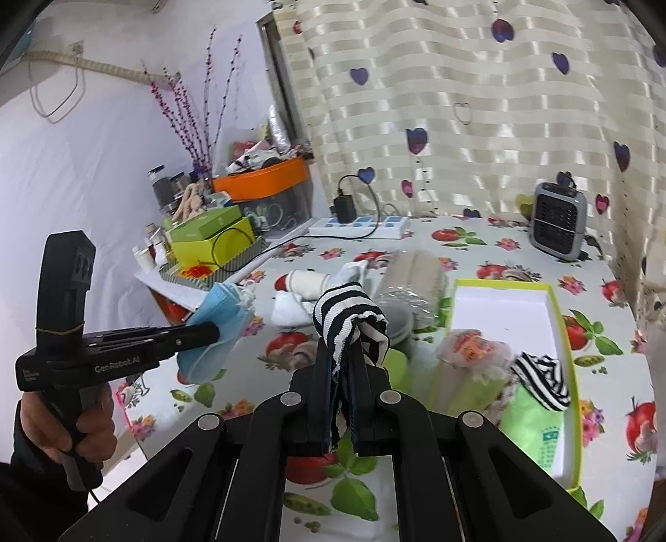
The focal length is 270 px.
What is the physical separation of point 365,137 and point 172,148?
938 millimetres

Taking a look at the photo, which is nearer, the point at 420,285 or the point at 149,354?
the point at 149,354

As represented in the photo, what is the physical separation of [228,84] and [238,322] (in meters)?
0.945

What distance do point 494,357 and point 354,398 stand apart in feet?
0.707

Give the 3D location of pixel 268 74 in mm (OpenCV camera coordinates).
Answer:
(-209, -635, 665)

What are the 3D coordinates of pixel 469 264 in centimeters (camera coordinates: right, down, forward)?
(24.4, -1.3, 43.0)

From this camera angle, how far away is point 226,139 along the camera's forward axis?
0.698m

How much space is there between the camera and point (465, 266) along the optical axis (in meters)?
0.431

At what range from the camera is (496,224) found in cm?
54.3

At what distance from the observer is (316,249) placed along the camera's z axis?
2.093ft

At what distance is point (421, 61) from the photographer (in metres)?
0.414

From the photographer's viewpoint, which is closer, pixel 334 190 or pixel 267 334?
pixel 267 334

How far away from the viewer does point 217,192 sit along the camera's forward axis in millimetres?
748

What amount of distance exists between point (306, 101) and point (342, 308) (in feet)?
2.341

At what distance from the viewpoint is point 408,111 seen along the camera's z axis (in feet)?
1.673

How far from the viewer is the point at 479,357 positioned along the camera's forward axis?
0.227 metres

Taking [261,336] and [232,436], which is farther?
[261,336]
